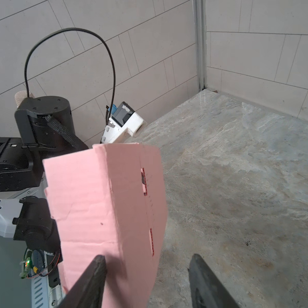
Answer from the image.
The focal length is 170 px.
Prompt: What's the range from the camera to the box at (103, 203) in centimetres? Leave out the unit.
Response: 8.5

Prompt: Which one is more in the foreground, the spot at pixel (197, 68) or the spot at pixel (100, 202)?
Response: spot at pixel (100, 202)

Prompt: Q: distance between the box at (103, 203) and the spot at pixel (162, 104) in centimetres? Leave out the unit.
Response: 76.4

Prompt: What's the depth of the spot at pixel (162, 104) in this frame in centimetres? Leave out the unit.
Response: 81.1

Prompt: What's the distance from my viewpoint to the spot at pixel (239, 201) in centimetres? Leave out the unit.
Response: 42.2

Prompt: What's the depth to the spot at pixel (211, 273) in centimetres? Leave out the unit.
Response: 7.6

Prompt: How far from the spot at pixel (220, 21) is the spot at pixel (197, 68) in centimetres? Leave out the unit.
Response: 18.8

